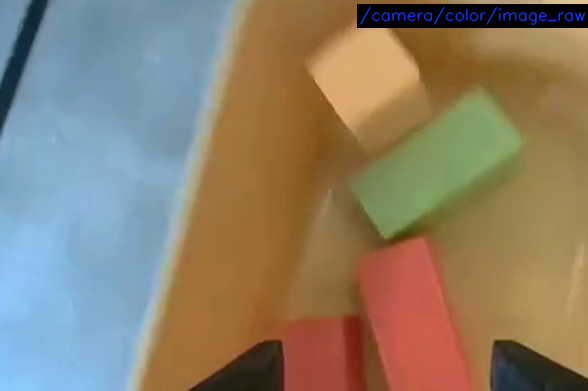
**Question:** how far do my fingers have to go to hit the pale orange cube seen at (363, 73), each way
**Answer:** left 0.2 inches / up 2.3 inches / forward 3.3 inches

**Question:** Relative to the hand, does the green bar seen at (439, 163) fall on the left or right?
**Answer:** right

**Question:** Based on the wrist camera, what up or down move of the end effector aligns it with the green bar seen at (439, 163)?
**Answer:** up 1.1 inches

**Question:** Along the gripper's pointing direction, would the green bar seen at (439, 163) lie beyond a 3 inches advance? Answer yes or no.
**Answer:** yes

